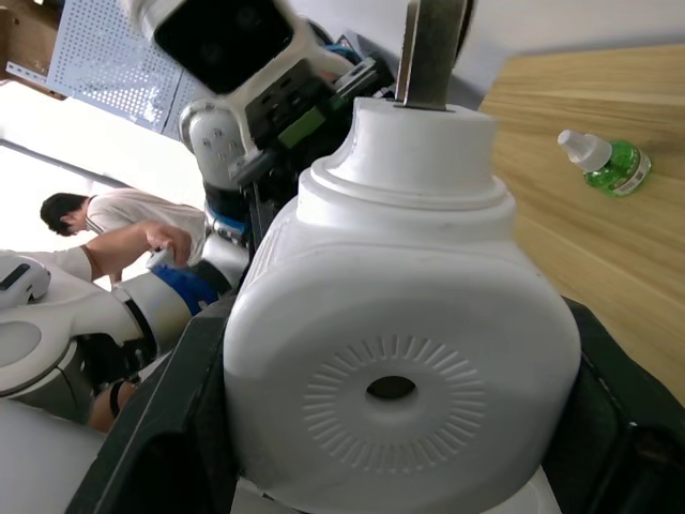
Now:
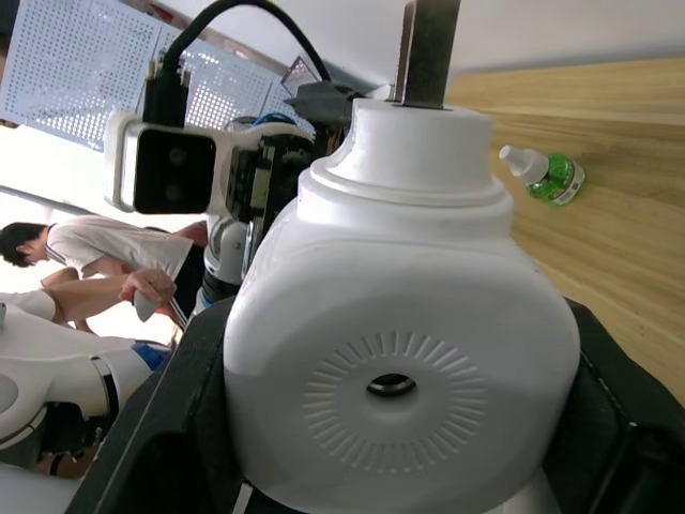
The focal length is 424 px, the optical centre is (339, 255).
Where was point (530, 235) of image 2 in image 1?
[583, 225]
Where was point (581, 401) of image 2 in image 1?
on the gripper
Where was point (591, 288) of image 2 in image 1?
[650, 284]
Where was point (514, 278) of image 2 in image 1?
on the gripper
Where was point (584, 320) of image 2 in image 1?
on the gripper
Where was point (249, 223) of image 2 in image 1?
hidden
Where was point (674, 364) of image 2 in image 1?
out of view
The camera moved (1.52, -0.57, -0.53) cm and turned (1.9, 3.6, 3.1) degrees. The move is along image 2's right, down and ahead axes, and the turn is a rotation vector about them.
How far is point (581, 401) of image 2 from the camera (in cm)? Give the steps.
Match in image 1: it moves with the camera, so can't triangulate
Depth: about 6.5 cm
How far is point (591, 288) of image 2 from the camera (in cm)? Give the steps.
Match in image 1: (650, 284)
Lens distortion: too large to triangulate
Depth: about 32.8 cm
